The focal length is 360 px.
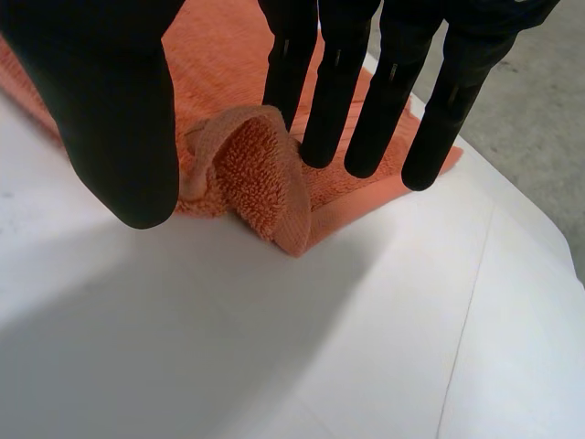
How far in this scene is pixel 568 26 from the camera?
0.456 meters

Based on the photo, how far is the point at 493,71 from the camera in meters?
0.512

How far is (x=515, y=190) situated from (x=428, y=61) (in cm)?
23.3

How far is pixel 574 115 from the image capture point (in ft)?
1.578

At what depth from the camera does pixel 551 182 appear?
1.701 feet

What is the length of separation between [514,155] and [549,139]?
47 mm

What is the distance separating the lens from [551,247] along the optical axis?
0.413 metres

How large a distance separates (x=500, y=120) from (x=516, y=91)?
4.3cm

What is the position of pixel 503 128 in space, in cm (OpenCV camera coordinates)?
(31.6, -13.0, 52.8)

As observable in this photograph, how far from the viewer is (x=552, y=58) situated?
474mm

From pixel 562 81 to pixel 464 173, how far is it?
216 mm

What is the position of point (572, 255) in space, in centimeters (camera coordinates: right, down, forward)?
(42.4, 5.8, 53.3)

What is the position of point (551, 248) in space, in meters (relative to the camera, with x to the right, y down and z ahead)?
(0.301, 0.036, 0.410)

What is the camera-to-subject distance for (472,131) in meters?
0.551

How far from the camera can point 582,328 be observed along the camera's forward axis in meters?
0.287

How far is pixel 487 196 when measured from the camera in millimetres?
406
